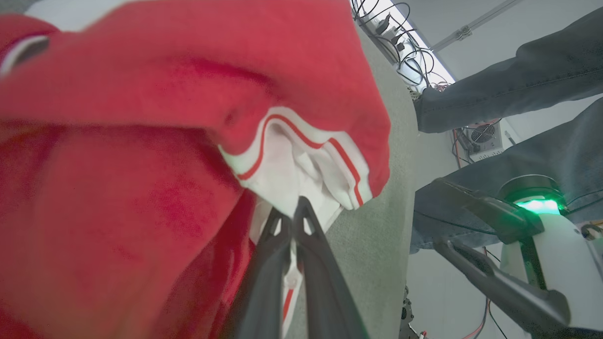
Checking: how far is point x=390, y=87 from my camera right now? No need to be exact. ~0.33 meters
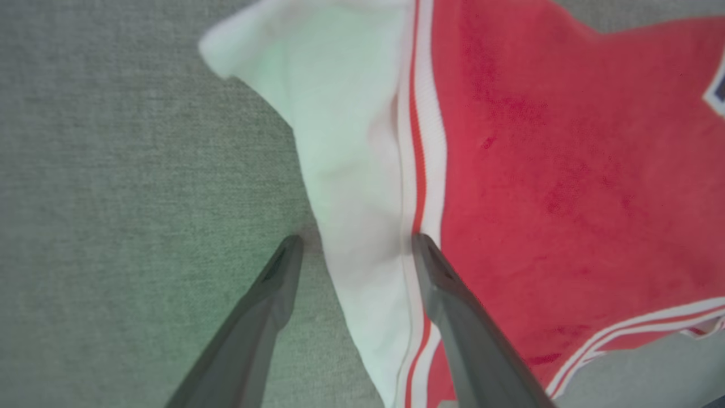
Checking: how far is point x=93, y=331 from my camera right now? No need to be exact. ~0.12 meters
